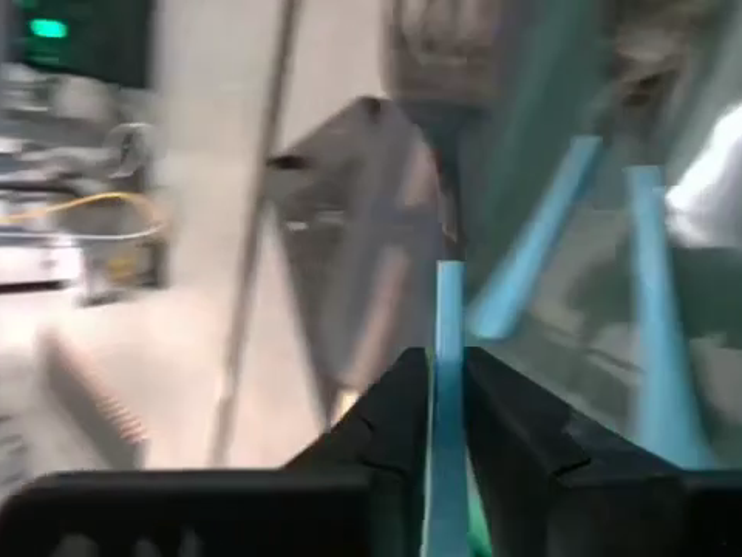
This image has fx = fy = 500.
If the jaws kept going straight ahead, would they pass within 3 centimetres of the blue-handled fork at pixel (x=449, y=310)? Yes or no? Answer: yes
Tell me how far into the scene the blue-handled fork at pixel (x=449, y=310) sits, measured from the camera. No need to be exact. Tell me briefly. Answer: Maybe 11 centimetres.
